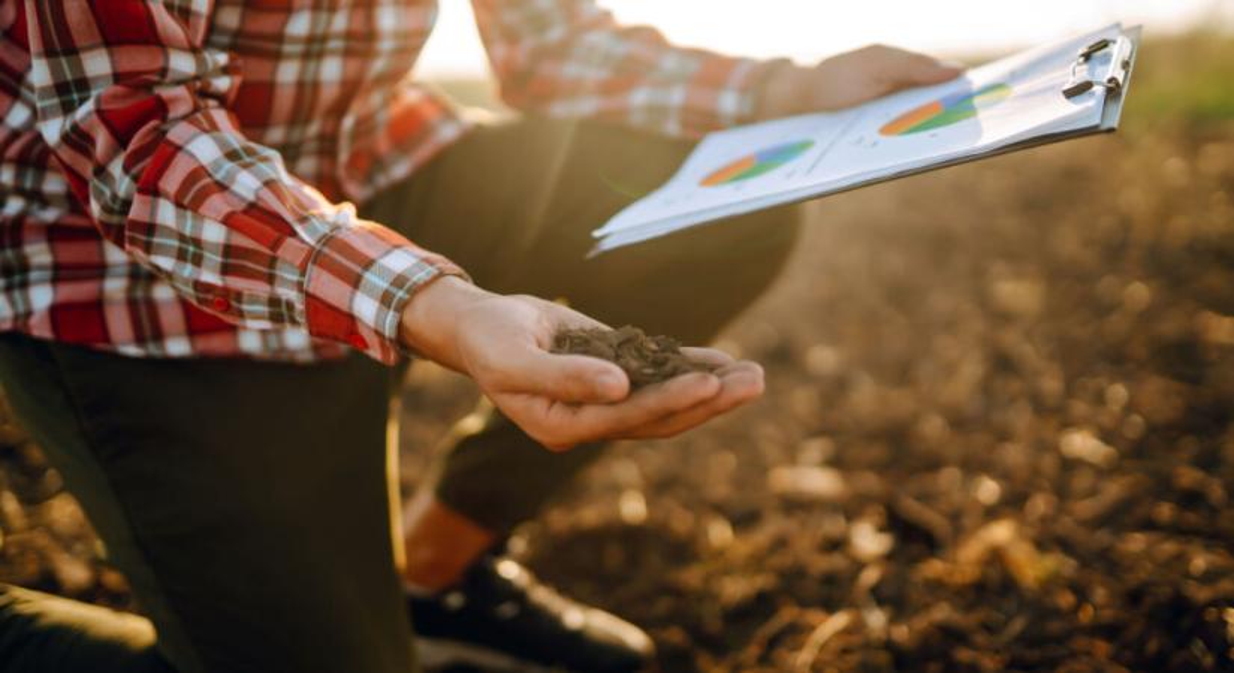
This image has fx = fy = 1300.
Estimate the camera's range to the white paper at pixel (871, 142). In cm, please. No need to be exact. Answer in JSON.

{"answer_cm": 70}

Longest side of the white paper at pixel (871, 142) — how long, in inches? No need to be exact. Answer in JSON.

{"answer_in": 11}

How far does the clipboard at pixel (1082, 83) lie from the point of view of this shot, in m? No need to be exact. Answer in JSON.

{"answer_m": 0.65}

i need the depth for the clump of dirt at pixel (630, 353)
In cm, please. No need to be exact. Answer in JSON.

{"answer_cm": 58}

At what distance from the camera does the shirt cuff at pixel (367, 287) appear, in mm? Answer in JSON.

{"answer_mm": 601}

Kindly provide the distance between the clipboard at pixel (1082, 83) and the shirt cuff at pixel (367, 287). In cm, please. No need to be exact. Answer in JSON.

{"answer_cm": 37}

